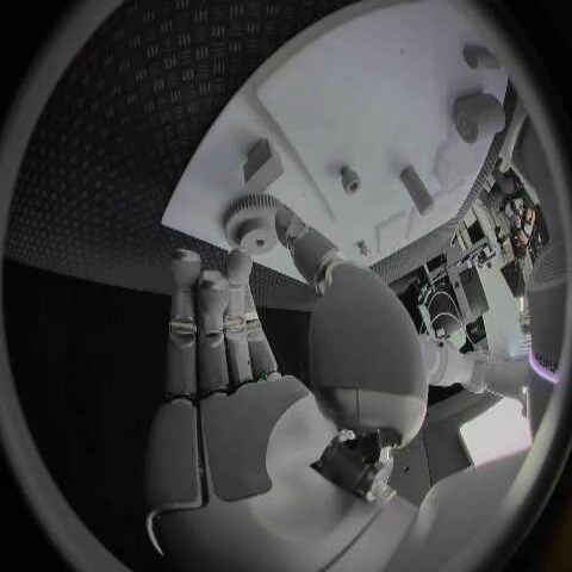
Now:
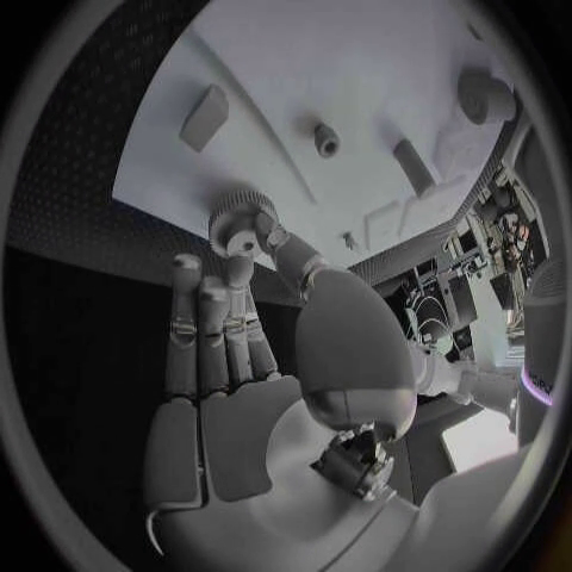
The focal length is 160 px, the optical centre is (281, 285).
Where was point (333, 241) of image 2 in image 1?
[349, 248]
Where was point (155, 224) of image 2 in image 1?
[196, 244]
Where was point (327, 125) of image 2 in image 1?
[351, 169]
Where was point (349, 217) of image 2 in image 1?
[363, 228]
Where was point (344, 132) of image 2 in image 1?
[363, 171]
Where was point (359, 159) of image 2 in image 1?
[372, 186]
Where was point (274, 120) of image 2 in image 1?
[311, 166]
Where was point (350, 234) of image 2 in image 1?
[364, 242]
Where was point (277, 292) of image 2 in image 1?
[296, 298]
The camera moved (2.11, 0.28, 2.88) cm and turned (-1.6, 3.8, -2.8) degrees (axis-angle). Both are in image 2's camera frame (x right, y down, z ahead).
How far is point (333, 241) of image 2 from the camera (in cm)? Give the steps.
In image 1: (349, 248)
Lens distortion: too large to triangulate
Depth ≈ 22.9 cm
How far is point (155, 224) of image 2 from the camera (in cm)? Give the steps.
In image 1: (196, 244)
Lens distortion: too large to triangulate
Depth ≈ 12.3 cm
